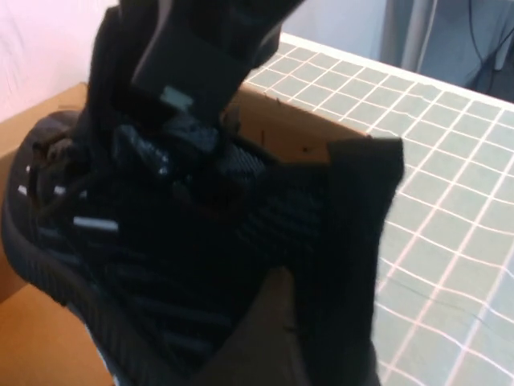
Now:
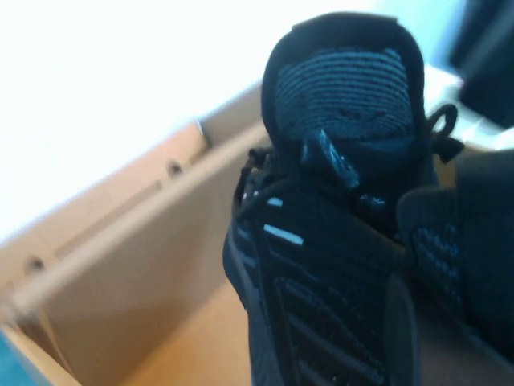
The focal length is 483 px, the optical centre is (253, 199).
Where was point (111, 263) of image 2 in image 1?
out of view
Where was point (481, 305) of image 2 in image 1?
on the gripper
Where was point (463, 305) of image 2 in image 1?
on the gripper
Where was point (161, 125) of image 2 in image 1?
[45, 79]
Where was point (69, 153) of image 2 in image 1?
out of view
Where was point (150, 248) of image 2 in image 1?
out of view
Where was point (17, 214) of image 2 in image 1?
out of view
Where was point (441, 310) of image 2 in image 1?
on the gripper
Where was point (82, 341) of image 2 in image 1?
out of view
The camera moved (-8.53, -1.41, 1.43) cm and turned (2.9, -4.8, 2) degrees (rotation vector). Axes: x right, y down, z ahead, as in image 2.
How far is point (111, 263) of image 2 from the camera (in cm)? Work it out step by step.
Match in image 1: out of view, so can't triangulate
Depth by eye ≈ 34.2 cm
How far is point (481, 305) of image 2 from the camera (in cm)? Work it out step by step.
Match in image 1: it moves with the camera, so can't triangulate
Depth by eye ≈ 8.8 cm
